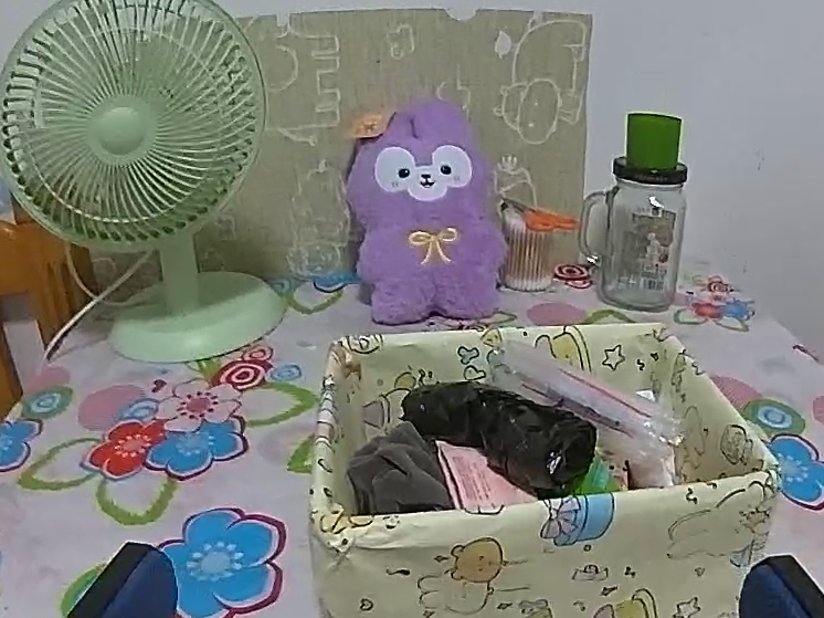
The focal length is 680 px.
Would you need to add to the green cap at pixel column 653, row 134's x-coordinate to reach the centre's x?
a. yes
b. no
b
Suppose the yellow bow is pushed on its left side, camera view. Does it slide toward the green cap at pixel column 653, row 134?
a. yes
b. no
a
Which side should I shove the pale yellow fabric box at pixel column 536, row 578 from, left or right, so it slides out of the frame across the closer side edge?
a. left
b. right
a
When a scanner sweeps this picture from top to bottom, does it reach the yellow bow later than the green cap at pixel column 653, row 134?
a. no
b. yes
b
